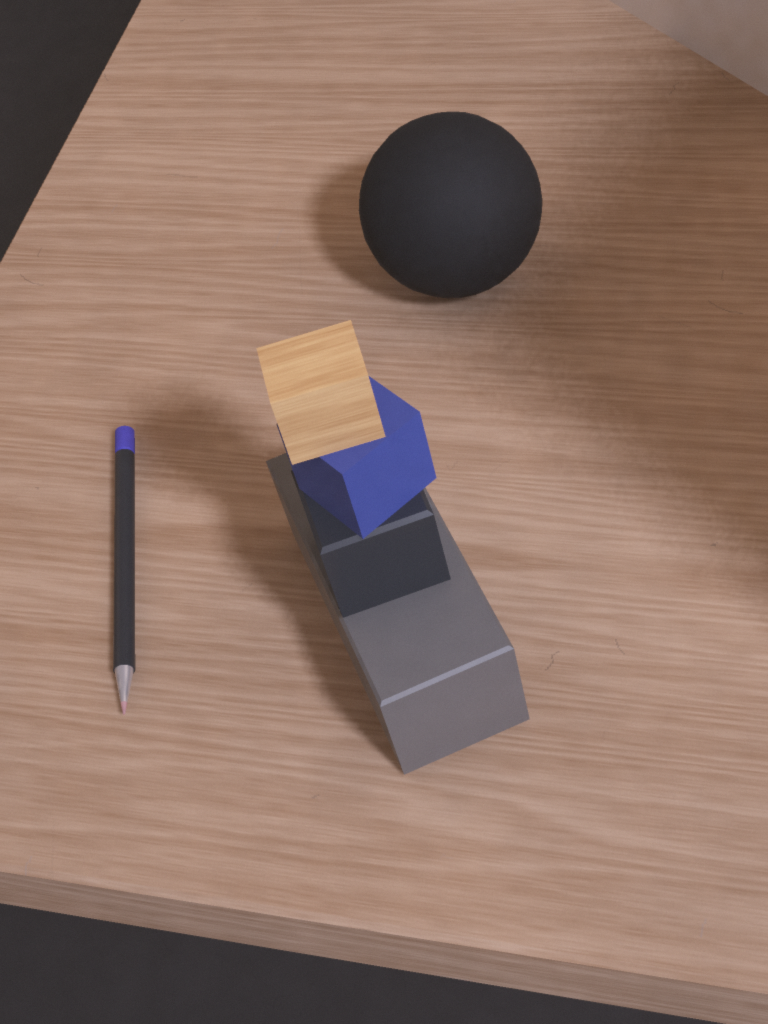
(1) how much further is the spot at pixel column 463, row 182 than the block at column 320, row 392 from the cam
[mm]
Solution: 143 millimeters
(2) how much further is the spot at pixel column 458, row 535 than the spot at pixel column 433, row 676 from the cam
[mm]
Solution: 82 millimeters
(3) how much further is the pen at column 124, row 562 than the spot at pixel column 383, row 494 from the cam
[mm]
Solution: 104 millimeters
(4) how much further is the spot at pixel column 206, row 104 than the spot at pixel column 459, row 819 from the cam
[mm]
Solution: 240 millimeters
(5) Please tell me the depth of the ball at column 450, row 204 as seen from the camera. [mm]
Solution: 557 millimeters
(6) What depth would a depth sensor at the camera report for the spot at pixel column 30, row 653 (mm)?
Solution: 540 millimeters
